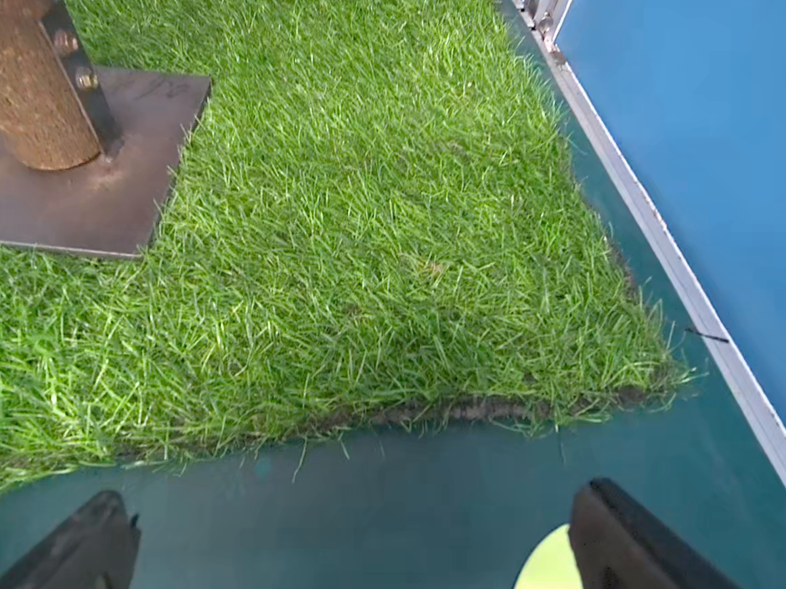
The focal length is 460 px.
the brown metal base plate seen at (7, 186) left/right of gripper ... left
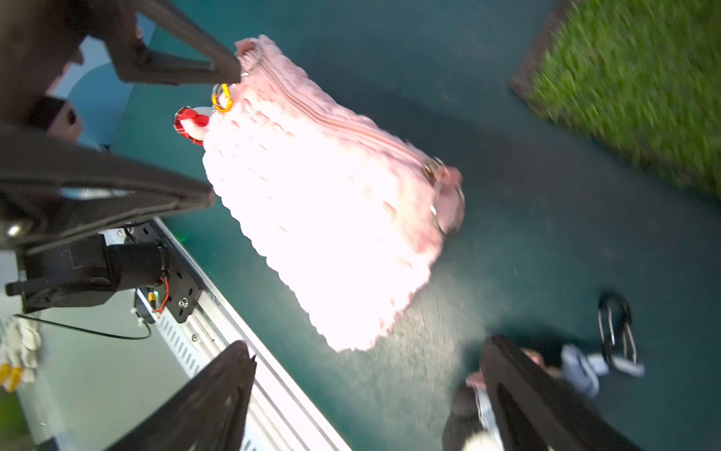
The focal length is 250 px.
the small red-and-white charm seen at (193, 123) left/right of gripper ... left
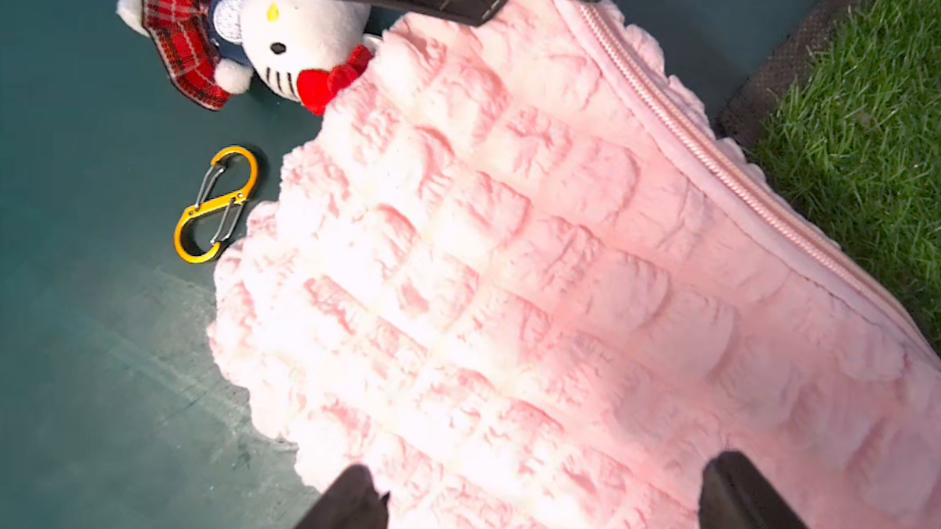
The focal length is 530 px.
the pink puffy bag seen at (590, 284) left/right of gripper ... right
